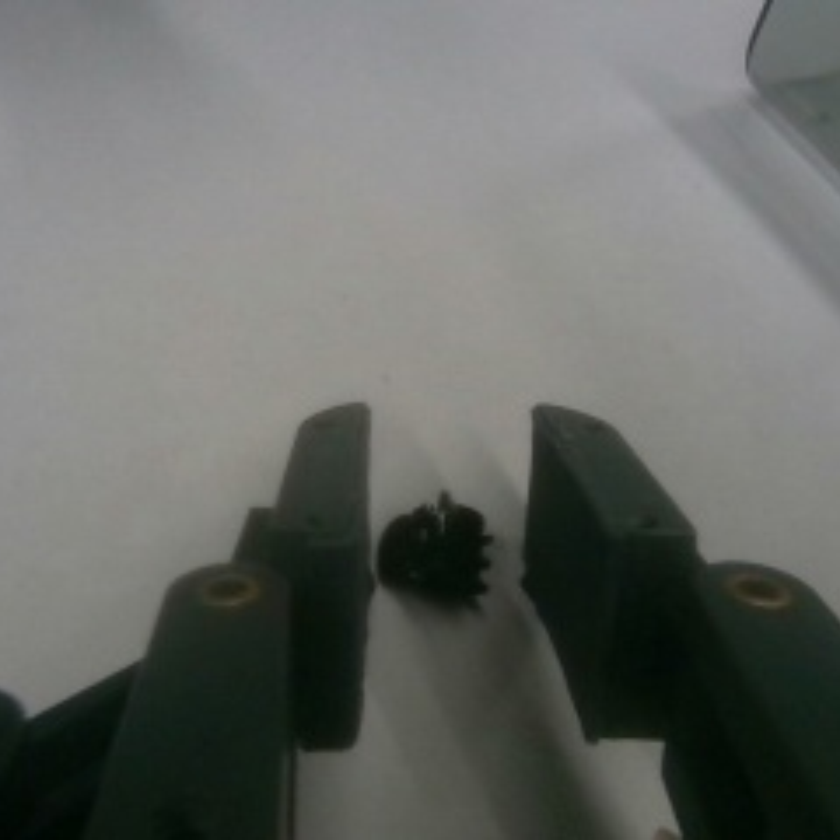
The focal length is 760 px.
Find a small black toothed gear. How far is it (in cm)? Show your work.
Pixel: (435, 547)
Edges: (431, 599), (439, 494)
Size in pixels = √((439 − 431)² + (599 − 494)²) = 105 px
Actual size ≈ 1.5 cm
Depth = focal length × actual size / size in pixels = 760 × 1.5 / 105 = 10.9 cm
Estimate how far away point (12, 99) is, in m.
0.163
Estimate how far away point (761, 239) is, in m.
0.145
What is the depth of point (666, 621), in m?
0.070
